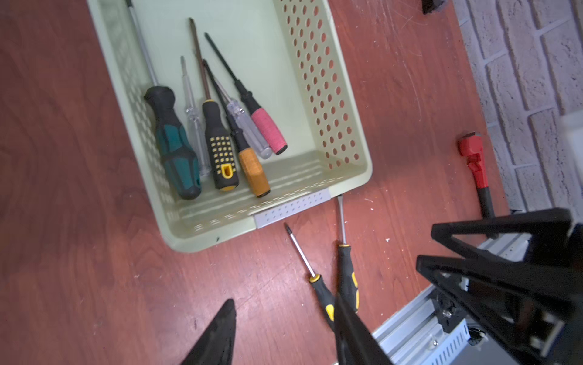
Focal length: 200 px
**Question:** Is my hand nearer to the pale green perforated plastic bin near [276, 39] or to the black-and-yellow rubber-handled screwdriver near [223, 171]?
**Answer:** the black-and-yellow rubber-handled screwdriver

